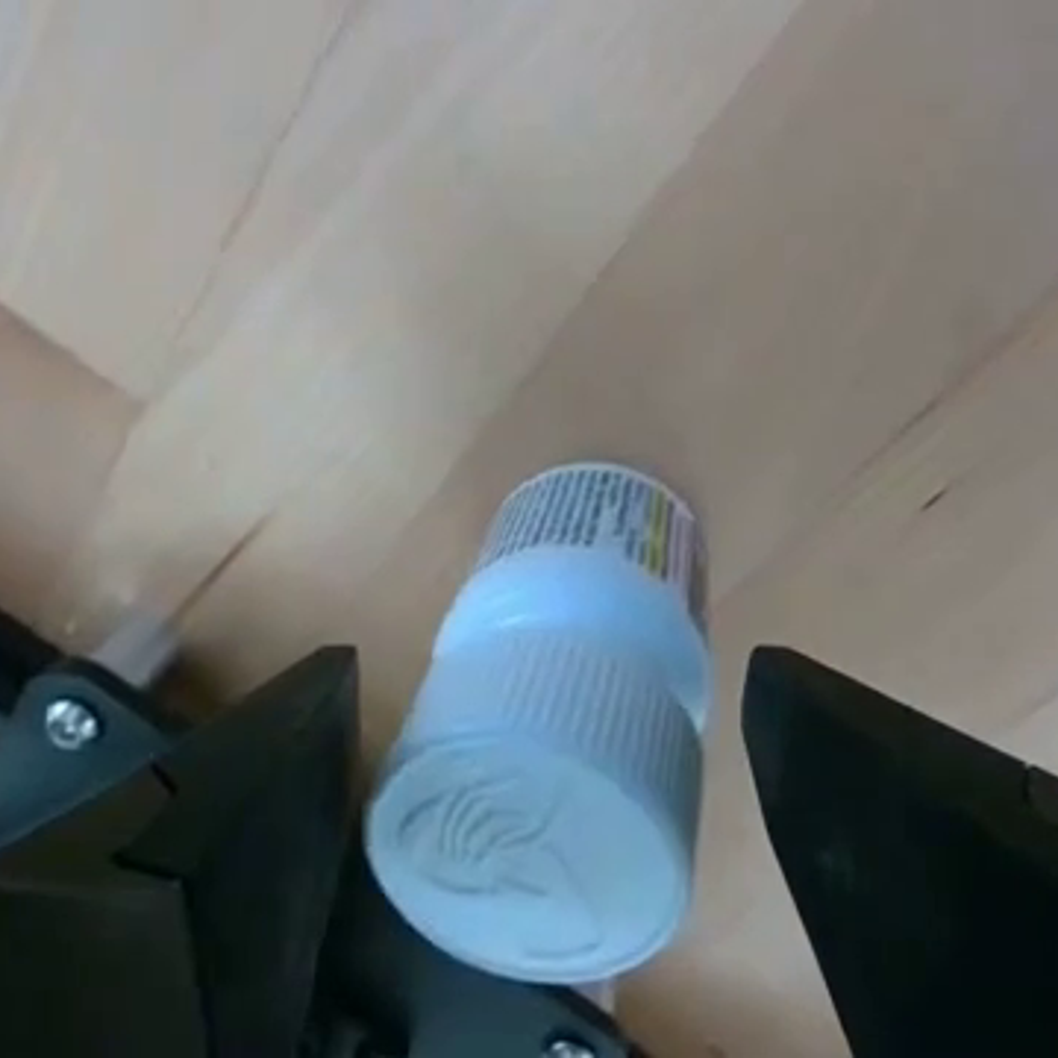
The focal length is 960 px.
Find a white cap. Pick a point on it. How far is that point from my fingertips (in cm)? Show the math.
Where the fingertips would meet: pixel (551, 704), depth ≈ 11.0 cm
White cap: pixel (530, 827), depth ≈ 9.1 cm
Ahead = object depth - fingertip depth = 9.1 - 11.0 = -1.9 cm
Right of the fingertips ≈ -0.4 cm
Down from the fingertips ≈ 0.9 cm
Distance = √(ahead² + right² + down²) = √((-1.9)² + (-0.4)² + 0.9²) = 2.1 cm
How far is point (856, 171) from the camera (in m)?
0.119
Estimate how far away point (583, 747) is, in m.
0.090
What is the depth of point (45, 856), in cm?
6.1
